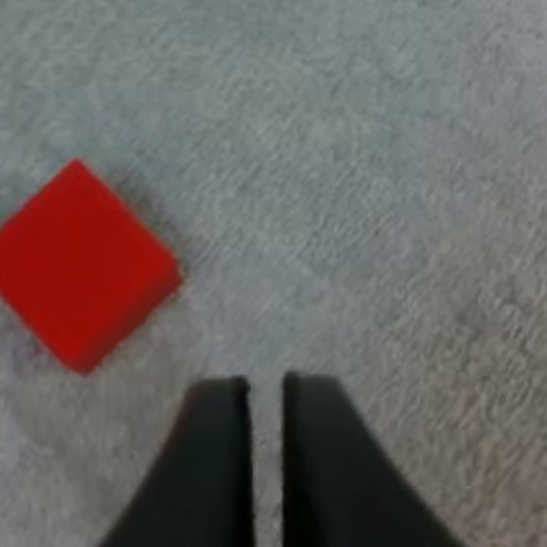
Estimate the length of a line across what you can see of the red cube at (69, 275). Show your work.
True size ≈ 3.9 cm
Edges: (21, 321), (135, 214)
Size in pixels = √((135 - 21)² + (321 - 214)²) = 156 px
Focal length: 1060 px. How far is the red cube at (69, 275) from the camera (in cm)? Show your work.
Distance = focal length × true size / size in pixels = 1060 × 3.9 / 156 = 26.5 cm
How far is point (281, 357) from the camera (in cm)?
29.9
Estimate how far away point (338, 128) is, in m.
0.31
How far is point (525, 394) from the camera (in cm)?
29.6
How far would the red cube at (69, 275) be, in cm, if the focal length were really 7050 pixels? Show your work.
Distance = focal length × true size / size in pixels = 7050 × 3.9 / 156 = 176.2 cm
